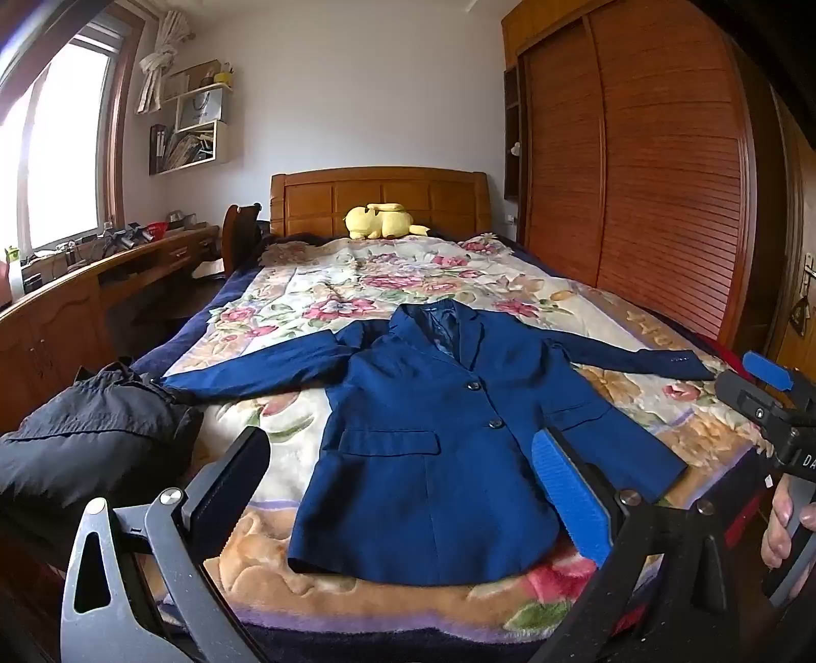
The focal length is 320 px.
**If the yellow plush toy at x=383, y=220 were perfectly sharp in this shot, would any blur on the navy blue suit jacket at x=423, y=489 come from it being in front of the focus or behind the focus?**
in front of the focus

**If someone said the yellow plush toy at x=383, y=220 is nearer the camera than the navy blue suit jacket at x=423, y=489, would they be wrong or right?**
wrong

